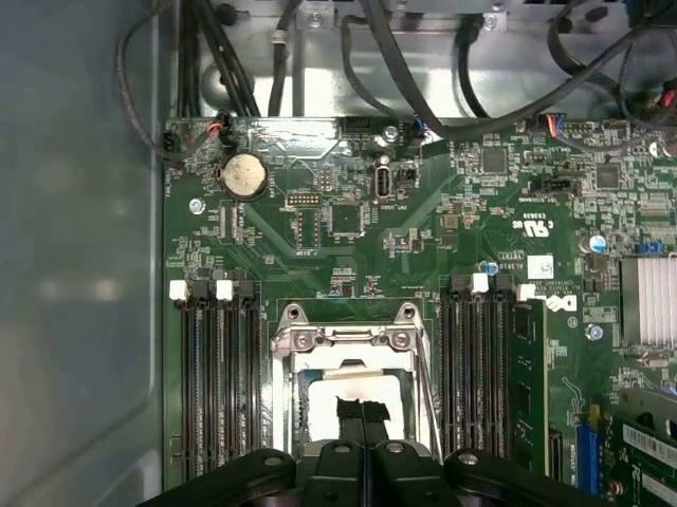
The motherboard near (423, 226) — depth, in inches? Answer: 8
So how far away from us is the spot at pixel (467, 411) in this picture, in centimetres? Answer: 20
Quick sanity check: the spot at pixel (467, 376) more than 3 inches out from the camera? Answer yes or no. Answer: Yes
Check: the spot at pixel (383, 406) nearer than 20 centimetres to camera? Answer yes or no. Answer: Yes
